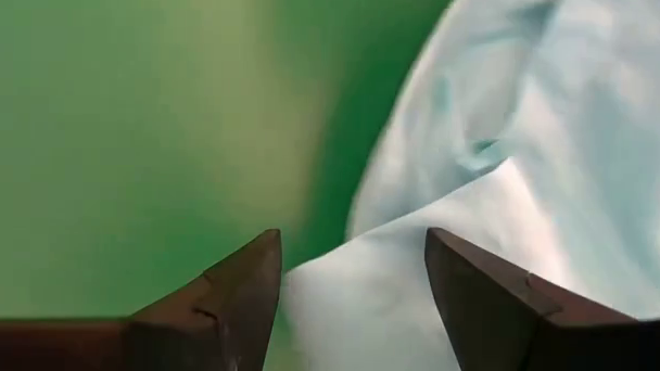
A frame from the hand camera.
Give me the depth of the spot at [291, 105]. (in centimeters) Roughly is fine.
16 cm
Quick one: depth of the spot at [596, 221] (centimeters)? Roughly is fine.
16 cm
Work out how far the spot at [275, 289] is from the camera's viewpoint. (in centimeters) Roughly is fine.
9 cm
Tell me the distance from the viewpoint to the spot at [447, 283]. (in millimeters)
95 mm
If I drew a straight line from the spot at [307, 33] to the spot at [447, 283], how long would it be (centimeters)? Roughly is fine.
13 cm
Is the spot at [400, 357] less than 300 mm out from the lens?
Yep
